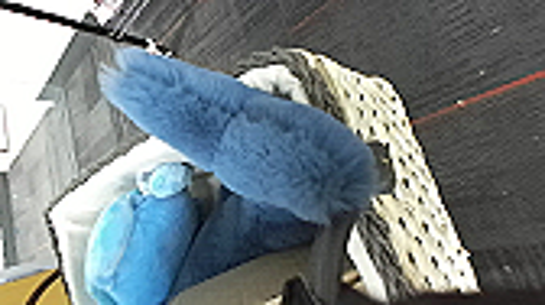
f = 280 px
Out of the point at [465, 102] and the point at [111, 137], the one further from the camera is the point at [111, 137].
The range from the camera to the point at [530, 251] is 45.0 cm.
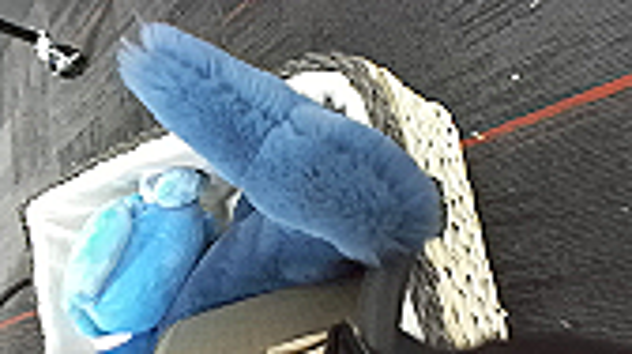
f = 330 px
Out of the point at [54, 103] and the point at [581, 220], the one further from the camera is the point at [54, 103].
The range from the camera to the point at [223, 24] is 50.9 cm.
